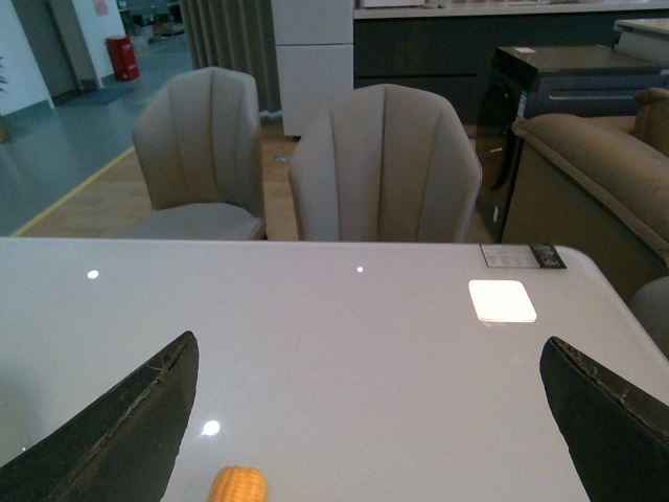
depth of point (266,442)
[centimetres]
The camera is 46.0 cm from point (266,442).
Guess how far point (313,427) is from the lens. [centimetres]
About 47.9 cm.
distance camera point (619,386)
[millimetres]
Somewhere near 80 mm.
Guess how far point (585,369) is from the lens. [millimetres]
It's about 85 mm away.
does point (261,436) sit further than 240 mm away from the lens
Yep
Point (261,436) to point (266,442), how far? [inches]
Looks like 0.4 in.
